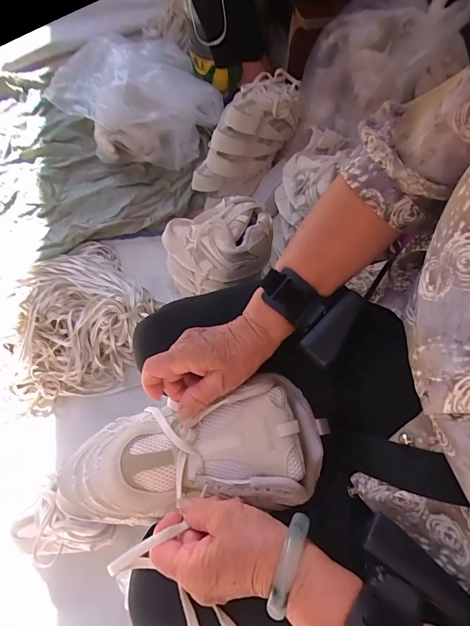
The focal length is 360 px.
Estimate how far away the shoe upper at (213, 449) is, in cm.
35.0
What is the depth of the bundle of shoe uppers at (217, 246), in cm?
62.2
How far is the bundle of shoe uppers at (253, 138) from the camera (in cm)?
80.4
